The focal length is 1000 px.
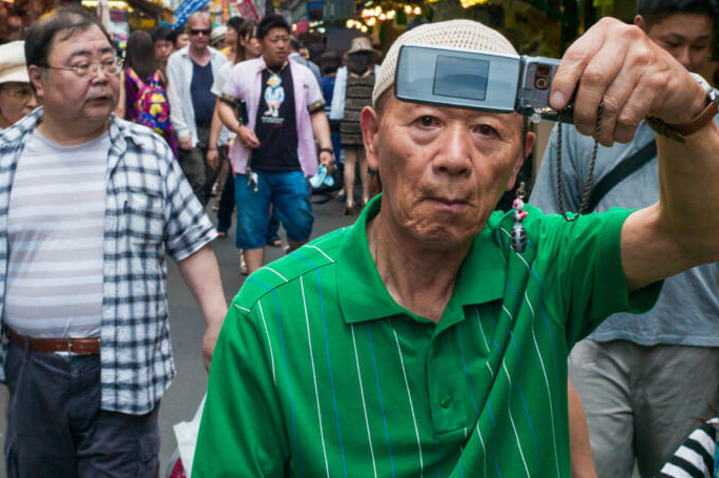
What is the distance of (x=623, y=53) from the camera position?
4.21 feet

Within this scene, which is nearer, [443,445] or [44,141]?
[443,445]

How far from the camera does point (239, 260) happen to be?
31.0 ft

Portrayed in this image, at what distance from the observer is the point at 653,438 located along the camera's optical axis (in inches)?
124

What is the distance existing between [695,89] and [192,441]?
2117 millimetres

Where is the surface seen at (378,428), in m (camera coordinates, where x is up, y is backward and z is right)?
(-0.29, -1.52, 0.03)

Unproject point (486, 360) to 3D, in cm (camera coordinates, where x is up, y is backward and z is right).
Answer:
(-19, -157, 20)

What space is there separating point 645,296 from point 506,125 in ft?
1.25

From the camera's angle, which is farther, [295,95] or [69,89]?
[295,95]

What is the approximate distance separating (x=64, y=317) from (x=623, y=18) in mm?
9418

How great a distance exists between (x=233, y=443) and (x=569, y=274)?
0.61 meters

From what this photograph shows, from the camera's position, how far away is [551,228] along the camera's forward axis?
1686 millimetres

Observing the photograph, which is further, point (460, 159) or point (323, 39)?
point (323, 39)

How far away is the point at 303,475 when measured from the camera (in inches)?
61.0

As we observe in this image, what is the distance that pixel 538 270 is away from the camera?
64.7 inches

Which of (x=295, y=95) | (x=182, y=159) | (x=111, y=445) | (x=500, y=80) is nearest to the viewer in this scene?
(x=500, y=80)

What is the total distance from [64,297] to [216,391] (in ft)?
5.08

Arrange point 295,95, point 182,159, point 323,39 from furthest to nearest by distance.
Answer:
point 323,39
point 182,159
point 295,95

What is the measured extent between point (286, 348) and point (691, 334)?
187 cm

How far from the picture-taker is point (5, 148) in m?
3.09

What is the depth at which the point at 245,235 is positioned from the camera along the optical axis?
7402 mm

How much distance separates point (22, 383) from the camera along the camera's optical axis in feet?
9.89

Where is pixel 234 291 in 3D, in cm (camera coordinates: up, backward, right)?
(-42, -808, -101)
